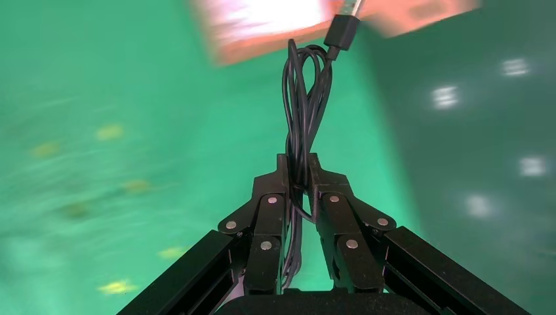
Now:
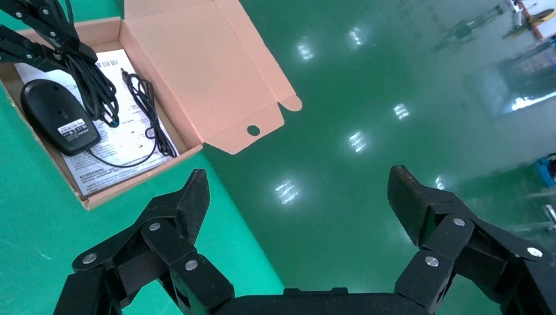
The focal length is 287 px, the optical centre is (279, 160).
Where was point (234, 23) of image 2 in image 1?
out of view
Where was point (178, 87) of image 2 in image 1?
out of view
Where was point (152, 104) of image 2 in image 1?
out of view
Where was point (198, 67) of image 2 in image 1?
out of view
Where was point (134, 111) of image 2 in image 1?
out of view
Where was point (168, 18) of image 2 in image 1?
out of view
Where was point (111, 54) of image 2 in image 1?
out of view
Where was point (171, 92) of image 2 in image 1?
out of view
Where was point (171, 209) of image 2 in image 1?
on the gripper
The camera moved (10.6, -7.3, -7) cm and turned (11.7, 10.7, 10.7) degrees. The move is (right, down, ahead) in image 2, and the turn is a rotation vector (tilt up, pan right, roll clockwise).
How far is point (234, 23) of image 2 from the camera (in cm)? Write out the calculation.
Match in image 1: out of view, so can't triangulate
Estimated depth ≈ 56.6 cm
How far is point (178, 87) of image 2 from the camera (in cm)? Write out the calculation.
Match in image 1: out of view, so can't triangulate
Estimated depth ≈ 45.5 cm
